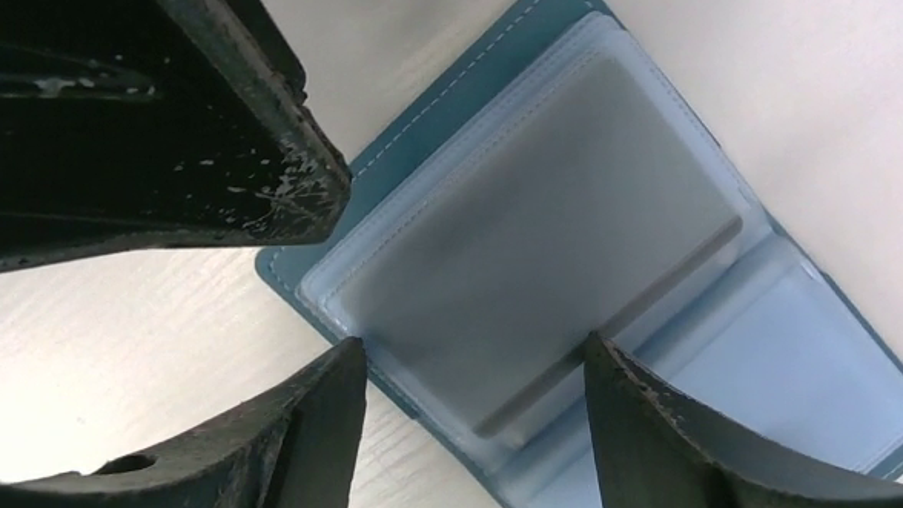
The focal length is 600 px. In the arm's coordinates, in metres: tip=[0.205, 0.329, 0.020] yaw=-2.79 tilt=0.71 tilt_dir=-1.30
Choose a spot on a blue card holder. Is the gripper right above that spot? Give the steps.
Blue card holder: pixel (550, 201)
Spot straight below the gripper: (475, 347)
Offset right in the image: about 0.018 m
Offset up in the image: about 0.037 m
Image right, in the arm's axes = (cos(yaw), sin(yaw)) = (cos(-2.79), sin(-2.79)) = (-0.939, -0.344)
Image up, in the arm's axes = (-sin(yaw), cos(yaw)) = (0.344, -0.939)
Move = offset right * image right + offset up * image up = 0.018 * (-0.939, -0.344) + 0.037 * (0.344, -0.939) = (-0.004, -0.041) m
Target = tip + move = (0.205, 0.329) + (-0.004, -0.041) = (0.201, 0.288) m
Length of the move = sqrt((-0.004)^2 + (-0.041)^2) = 0.041 m
Lined up (within 0.02 m)? 0.041 >= 0.02, so no
